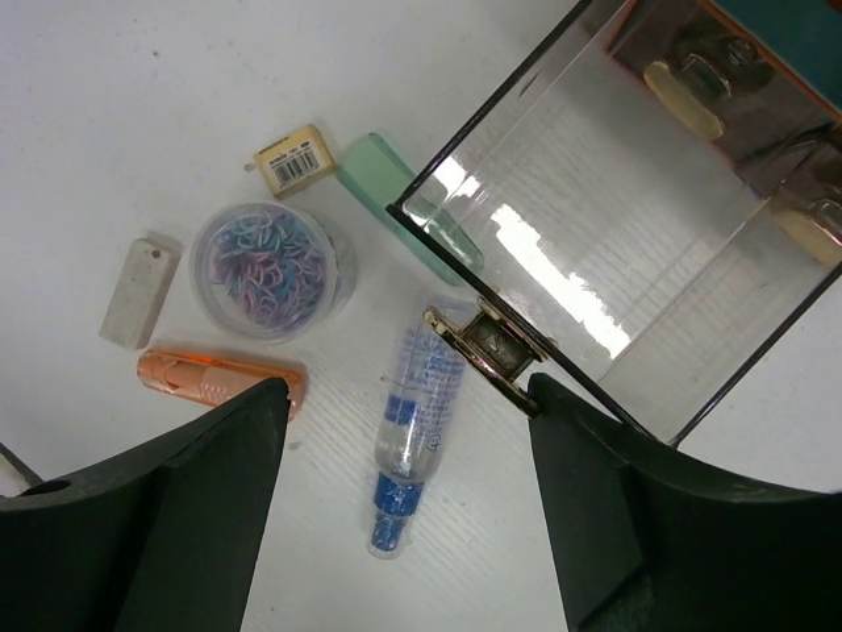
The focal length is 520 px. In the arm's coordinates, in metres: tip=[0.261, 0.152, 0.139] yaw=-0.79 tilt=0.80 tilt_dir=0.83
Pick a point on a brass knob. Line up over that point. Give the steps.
Brass knob: at (494, 342)
Where the gripper would land: (423, 347)
Offset right in the image ≈ 0.024 m
Offset up in the image ≈ 0.014 m
Image right, in the arm's axes = (cos(yaw), sin(yaw)) = (cos(-0.79), sin(-0.79)) = (0.704, -0.710)
Image up, in the arm's axes = (-sin(yaw), cos(yaw)) = (0.710, 0.704)
Move = offset right * image right + offset up * image up = 0.024 * (0.704, -0.710) + 0.014 * (0.710, 0.704) = (0.027, -0.007) m
Target = tip + move = (0.261, 0.152) + (0.027, -0.007) = (0.288, 0.145) m
Length of the move = sqrt(0.027^2 + (-0.007)^2) = 0.028 m
Lined up already (within 0.02 m)? 0.028 >= 0.02, so no
